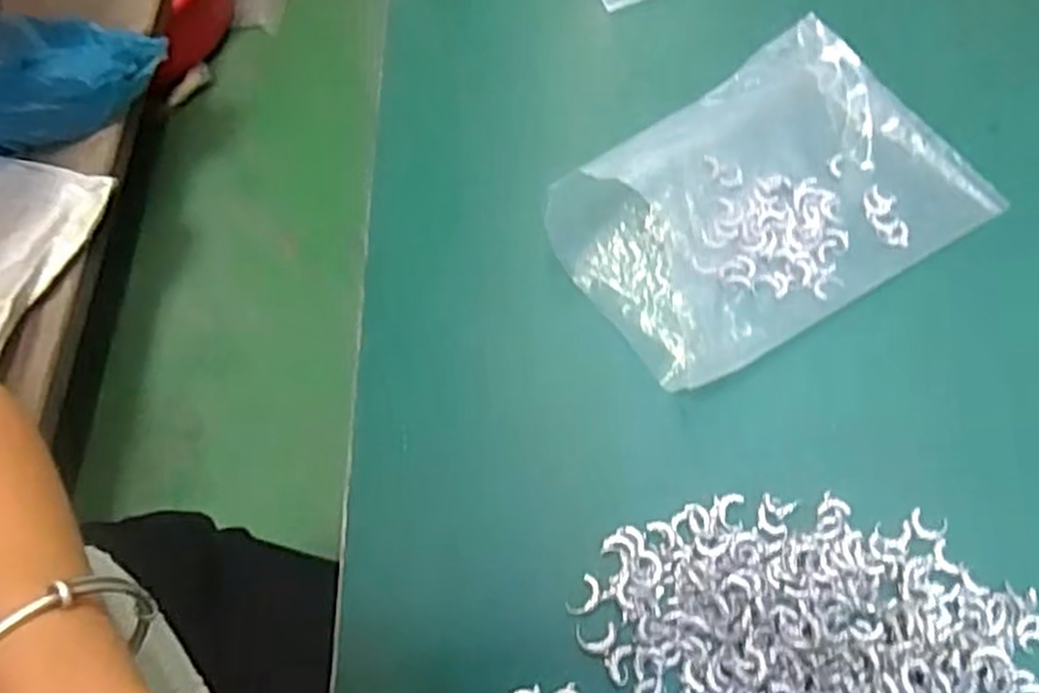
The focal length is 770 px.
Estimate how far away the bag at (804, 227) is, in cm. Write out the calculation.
Edge pixels: (600, 315), (912, 111)
Physical size ≈ 18.1 cm
Size in pixels = sqrt((912 - 600)^2 + (315 - 111)^2) = 373 px
Depth = focal length * physical size / size in pixels = 770 * 18.1 / 373 = 37.4 cm
